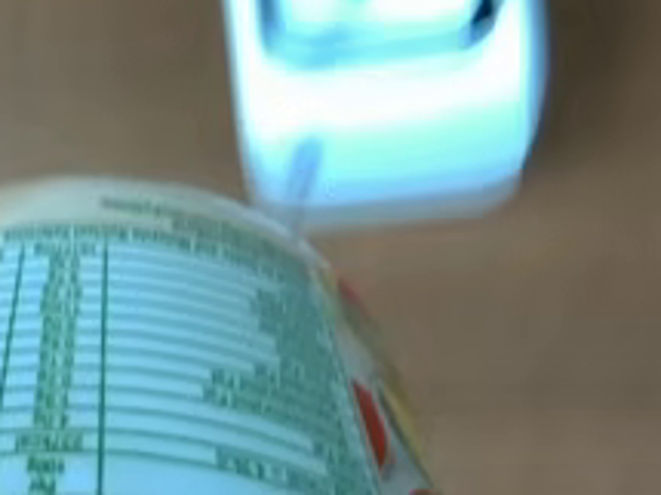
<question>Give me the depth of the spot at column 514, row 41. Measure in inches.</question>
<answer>Its depth is about 13.1in.</answer>
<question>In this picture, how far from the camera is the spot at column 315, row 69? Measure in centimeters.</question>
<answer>Depth: 33.2cm.</answer>
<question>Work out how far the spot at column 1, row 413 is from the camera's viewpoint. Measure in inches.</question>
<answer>The depth is 2.7in.</answer>
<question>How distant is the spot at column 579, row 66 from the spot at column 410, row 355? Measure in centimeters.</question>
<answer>It's about 12.5cm.</answer>
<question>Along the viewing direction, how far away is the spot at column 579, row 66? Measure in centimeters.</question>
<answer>Roughly 39.9cm.</answer>
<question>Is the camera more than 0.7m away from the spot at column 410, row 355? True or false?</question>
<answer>false</answer>
